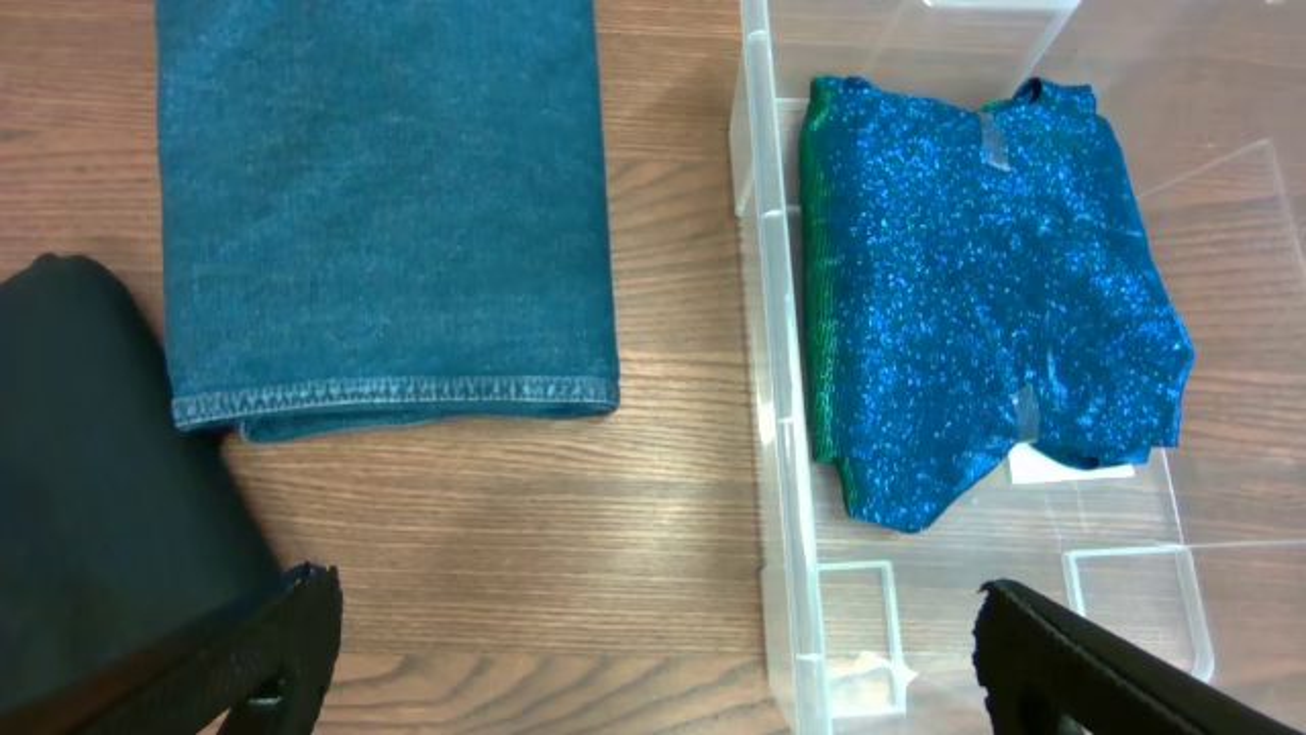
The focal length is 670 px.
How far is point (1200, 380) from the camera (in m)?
0.39
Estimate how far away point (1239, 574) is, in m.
0.37
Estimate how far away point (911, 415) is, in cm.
34.2
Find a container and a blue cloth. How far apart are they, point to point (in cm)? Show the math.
Container: at (1164, 550), depth ≈ 37.4 cm
Blue cloth: at (388, 266), depth ≈ 32.2 cm
Gap across the image ≈ 44.7 cm
Depth gap = 37.4 − 32.2 = 5.2 cm
Straight-line distance = √(gap across the image² + depth gap²) = √(44.7² + 5.2²) = 45.0 cm
